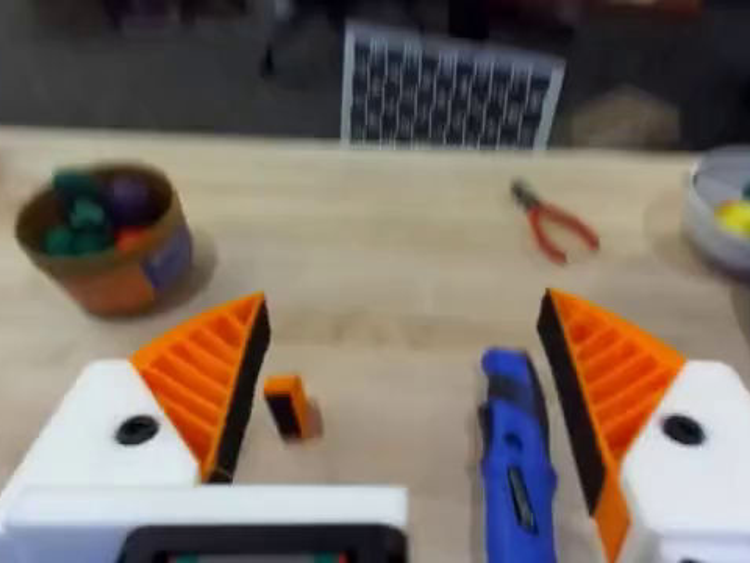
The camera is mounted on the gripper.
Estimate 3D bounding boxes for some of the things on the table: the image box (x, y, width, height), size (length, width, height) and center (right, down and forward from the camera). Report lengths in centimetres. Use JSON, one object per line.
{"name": "orange and black block", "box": [264, 374, 48, 65], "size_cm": [2.6, 1.4, 8.6], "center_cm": [-6.4, 10.1, 44.2]}
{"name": "brown bowl", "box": [16, 164, 176, 152], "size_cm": [13.9, 12.3, 9.4], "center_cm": [-24.8, -2.7, 55.9]}

